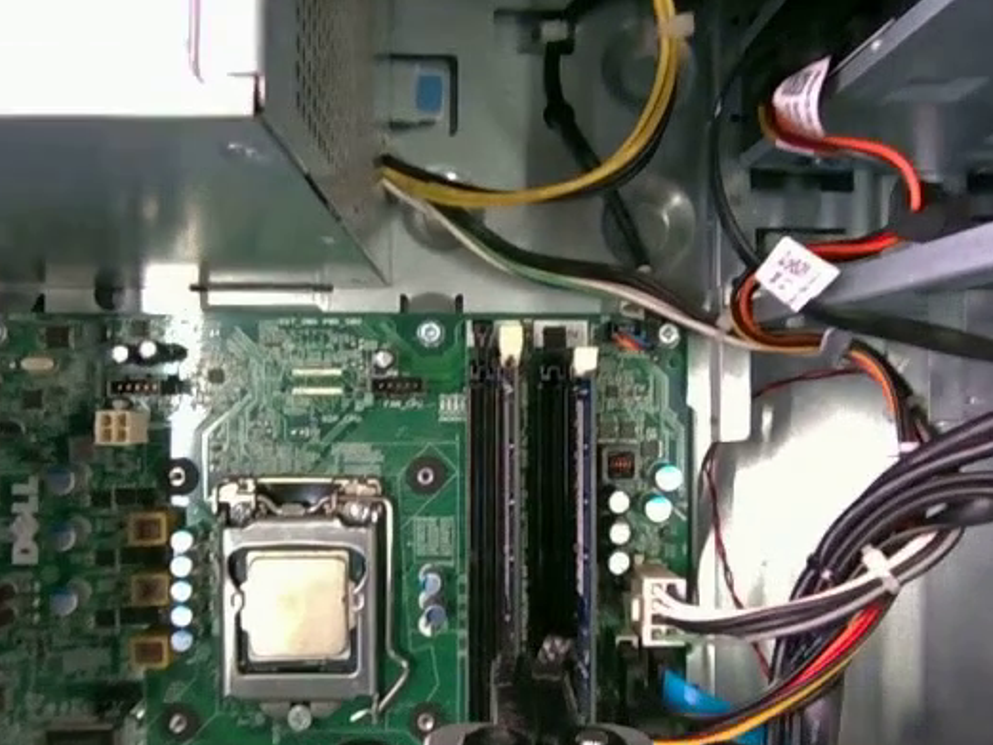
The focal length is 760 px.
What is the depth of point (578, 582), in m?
0.218
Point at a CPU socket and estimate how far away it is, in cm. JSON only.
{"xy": [305, 542], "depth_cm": 22.5}
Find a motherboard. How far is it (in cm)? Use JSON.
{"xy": [229, 543], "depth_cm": 22.3}
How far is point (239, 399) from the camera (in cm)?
23.0
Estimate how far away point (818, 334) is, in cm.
21.2
